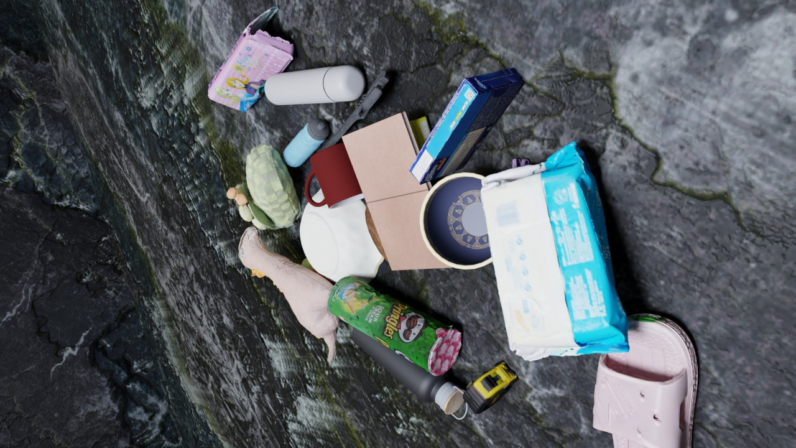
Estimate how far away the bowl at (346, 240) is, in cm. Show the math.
Edges: (305, 255), (382, 255)
Real span parallel to the image plane ≈ 13.1 cm
Span in the image = 382 − 305 = 77 px
Focal length ≈ 570 px
Depth = focal length × real span / span in the image = 570 × 13.1 / 77 = 97.0 cm
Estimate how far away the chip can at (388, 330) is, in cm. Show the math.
Edges: (333, 286), (456, 359)
Real span parallel to the image plane ≈ 21.7 cm
Span in the image = √((456 − 333)² + (359 − 286)²) = 143 px
Depth = focal length × real span / span in the image = 570 × 21.7 / 143 = 86.5 cm
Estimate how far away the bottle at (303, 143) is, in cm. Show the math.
Edges: (325, 121), (286, 163)
Real span parallel to the image plane ≈ 9.8 cm
Span in the image = √((325 − 286)² + (163 − 121)²) = 57 px
Depth = focal length × real span / span in the image = 570 × 9.8 / 57 = 98.0 cm
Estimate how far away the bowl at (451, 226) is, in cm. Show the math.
Edges: (459, 172), (459, 269)
Real span parallel to the image plane ≈ 11.6 cm
Span in the image = 269 − 172 = 97 px
Depth = focal length × real span / span in the image = 570 × 11.6 / 97 = 68.2 cm
